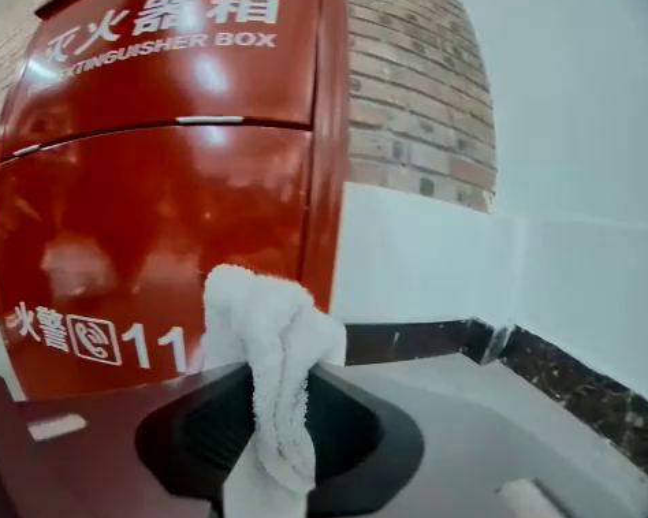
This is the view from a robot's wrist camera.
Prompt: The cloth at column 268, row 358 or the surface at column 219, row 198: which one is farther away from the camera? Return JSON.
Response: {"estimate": "surface at column 219, row 198"}

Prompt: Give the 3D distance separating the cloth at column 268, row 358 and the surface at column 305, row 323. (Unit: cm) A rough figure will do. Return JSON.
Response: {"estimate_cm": 2}

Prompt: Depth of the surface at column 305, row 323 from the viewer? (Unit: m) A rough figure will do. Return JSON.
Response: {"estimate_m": 0.09}

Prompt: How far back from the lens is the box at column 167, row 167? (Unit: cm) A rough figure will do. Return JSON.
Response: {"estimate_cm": 9}

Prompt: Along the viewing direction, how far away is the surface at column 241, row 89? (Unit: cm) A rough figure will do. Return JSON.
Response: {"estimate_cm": 9}

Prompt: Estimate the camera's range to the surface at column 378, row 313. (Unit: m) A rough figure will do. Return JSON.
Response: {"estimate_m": 0.38}

